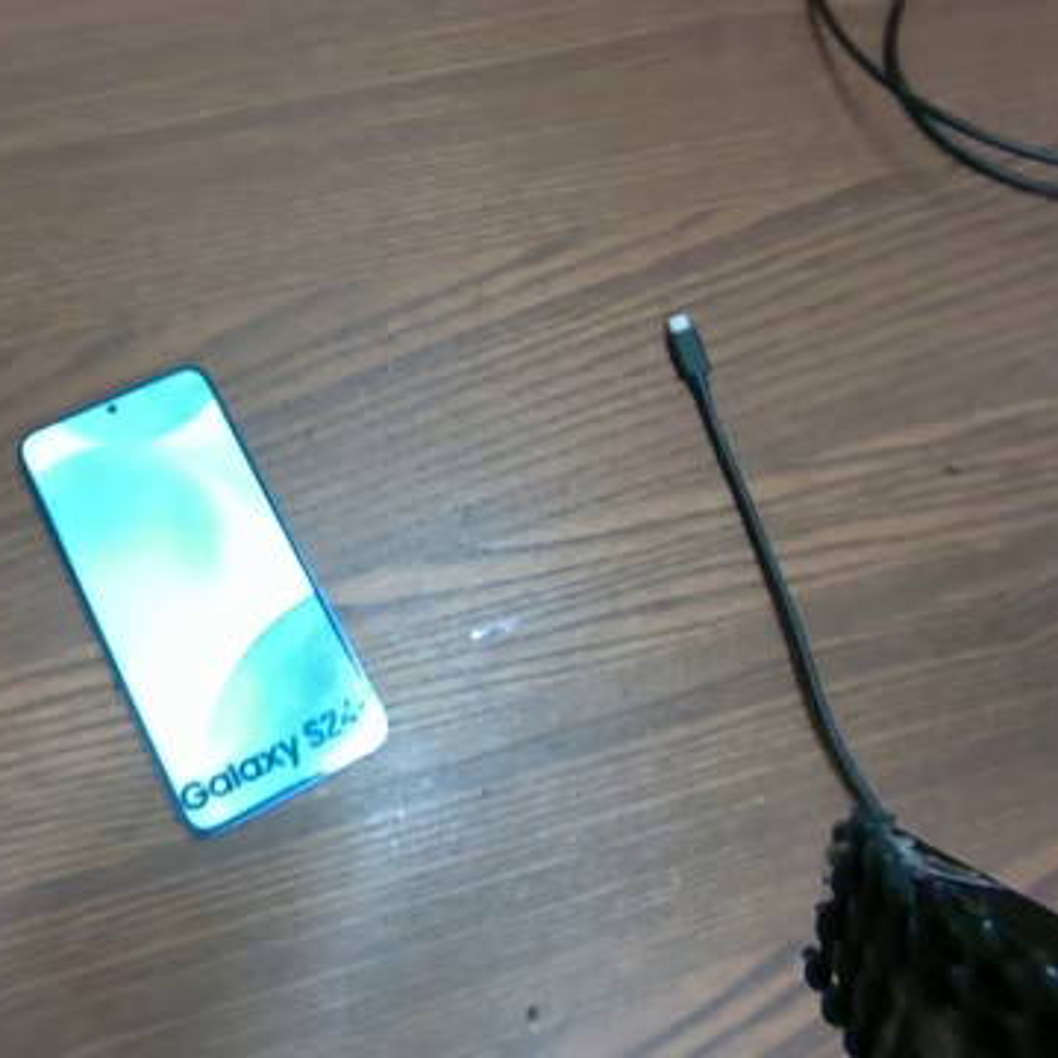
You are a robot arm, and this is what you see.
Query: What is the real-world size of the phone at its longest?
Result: close to 15.7 cm
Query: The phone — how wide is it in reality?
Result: Approximately 7.2 cm.
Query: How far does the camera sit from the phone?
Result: Roughly 32.4 cm.
